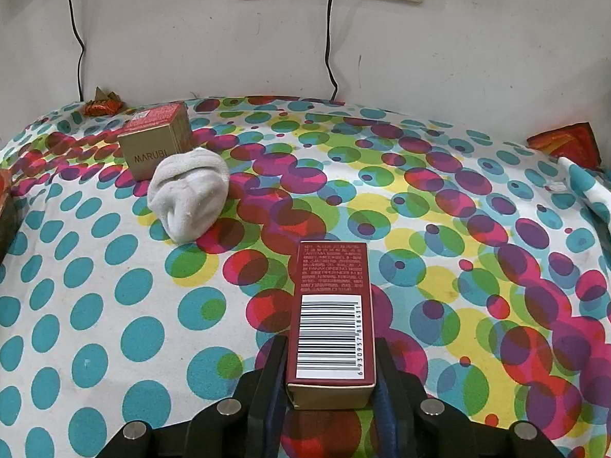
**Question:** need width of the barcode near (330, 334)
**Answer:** about 2.1 centimetres

